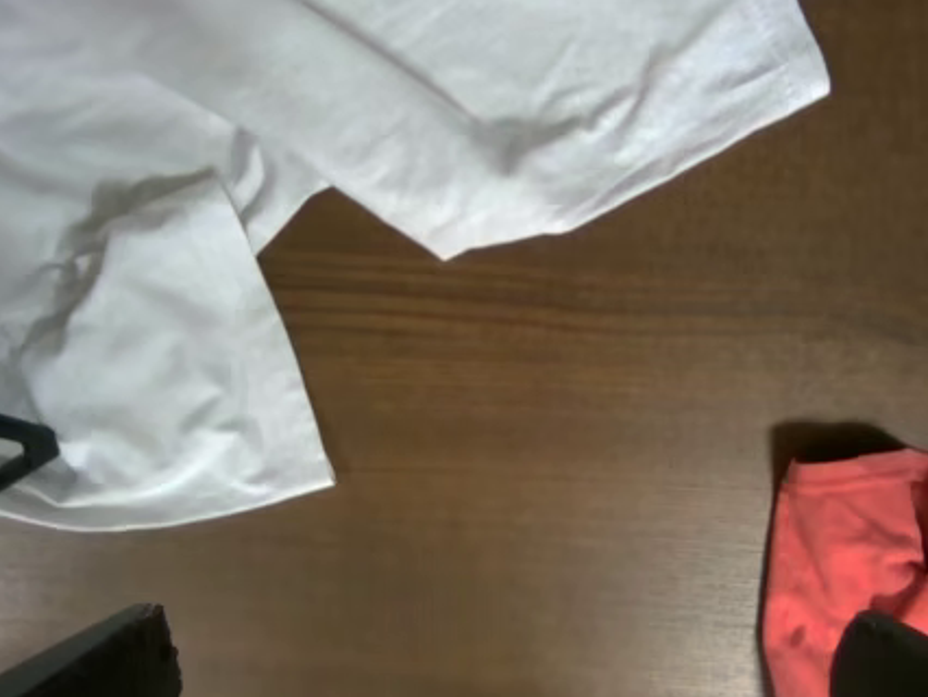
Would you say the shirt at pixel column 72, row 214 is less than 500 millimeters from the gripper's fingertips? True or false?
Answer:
True
